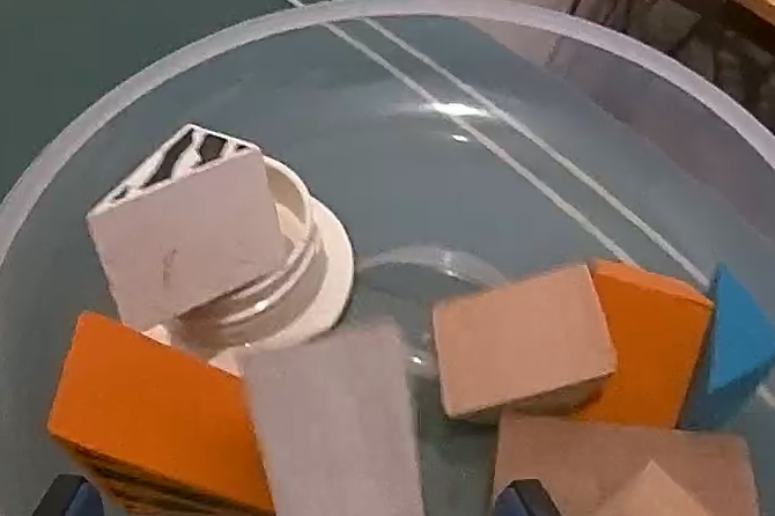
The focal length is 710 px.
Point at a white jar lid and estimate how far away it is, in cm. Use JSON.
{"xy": [301, 281], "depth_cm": 17.3}
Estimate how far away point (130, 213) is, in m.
0.14
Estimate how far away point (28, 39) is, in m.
0.30
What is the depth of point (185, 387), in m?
0.15
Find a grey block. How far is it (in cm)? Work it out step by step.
Pixel: (345, 454)
Edges: (263, 468), (420, 444)
Size in the image = √((420 − 263)² + (468 − 444)²) = 159 px
Physical size ≈ 3.2 cm
Distance = focal length × physical size ÷ size in the image = 710 × 3.2 ÷ 159 = 14.3 cm
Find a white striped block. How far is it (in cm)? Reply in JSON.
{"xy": [183, 233], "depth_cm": 14.9}
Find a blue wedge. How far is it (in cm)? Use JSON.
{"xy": [738, 355], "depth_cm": 13.1}
